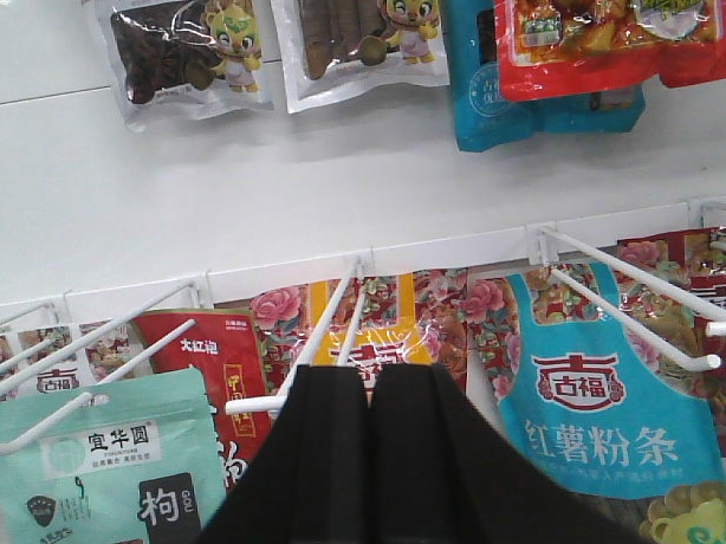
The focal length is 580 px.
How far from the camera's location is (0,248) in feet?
1.868

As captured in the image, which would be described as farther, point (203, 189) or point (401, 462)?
point (203, 189)

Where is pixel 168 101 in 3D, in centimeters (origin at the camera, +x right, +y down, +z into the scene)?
(-16.1, -14.2, 48.3)

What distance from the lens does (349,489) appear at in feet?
0.267

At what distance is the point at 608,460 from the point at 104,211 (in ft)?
1.633

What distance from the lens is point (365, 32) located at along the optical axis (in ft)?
1.483

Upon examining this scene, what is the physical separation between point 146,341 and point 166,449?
8.19 inches

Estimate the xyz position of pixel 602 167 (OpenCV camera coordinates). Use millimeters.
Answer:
(217, -95, 527)

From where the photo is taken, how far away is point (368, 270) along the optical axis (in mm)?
528

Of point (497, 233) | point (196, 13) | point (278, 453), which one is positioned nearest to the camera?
point (278, 453)

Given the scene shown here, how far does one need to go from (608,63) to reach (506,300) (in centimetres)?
24.4

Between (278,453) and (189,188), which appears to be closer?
(278,453)

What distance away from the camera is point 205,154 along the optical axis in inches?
21.30

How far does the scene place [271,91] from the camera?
52.8 centimetres

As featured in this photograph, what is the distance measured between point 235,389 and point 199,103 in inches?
9.67

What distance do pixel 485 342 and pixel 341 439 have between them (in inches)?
19.00

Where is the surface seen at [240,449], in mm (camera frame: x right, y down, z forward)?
(-108, 157, 523)

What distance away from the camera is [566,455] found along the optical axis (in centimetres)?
50.7

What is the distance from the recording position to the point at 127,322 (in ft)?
1.770

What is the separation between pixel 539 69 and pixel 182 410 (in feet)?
0.959

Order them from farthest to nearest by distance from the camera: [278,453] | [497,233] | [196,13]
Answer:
1. [497,233]
2. [196,13]
3. [278,453]

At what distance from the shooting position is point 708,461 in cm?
44.9

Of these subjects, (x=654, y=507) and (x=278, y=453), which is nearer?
(x=278, y=453)
